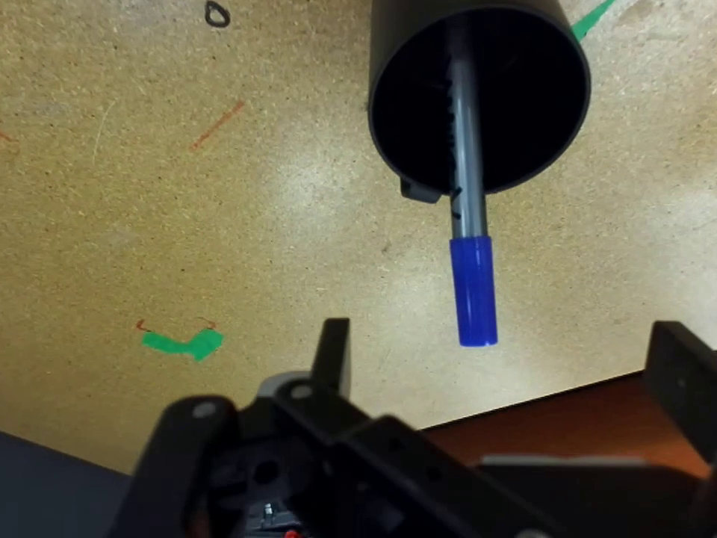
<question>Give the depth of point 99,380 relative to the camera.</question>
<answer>61.4cm.</answer>
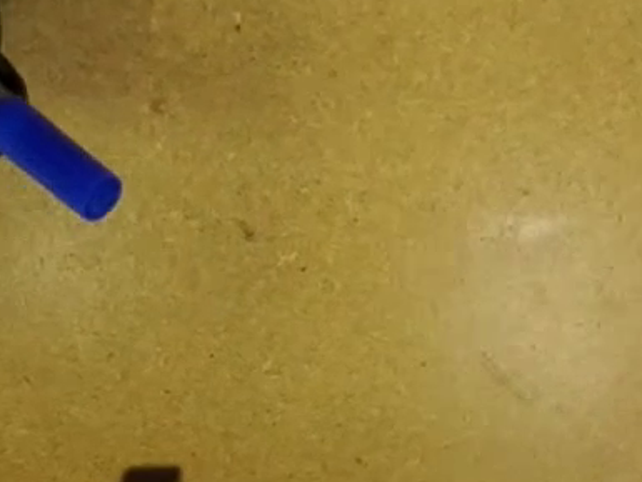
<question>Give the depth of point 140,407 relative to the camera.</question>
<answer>60.6cm.</answer>
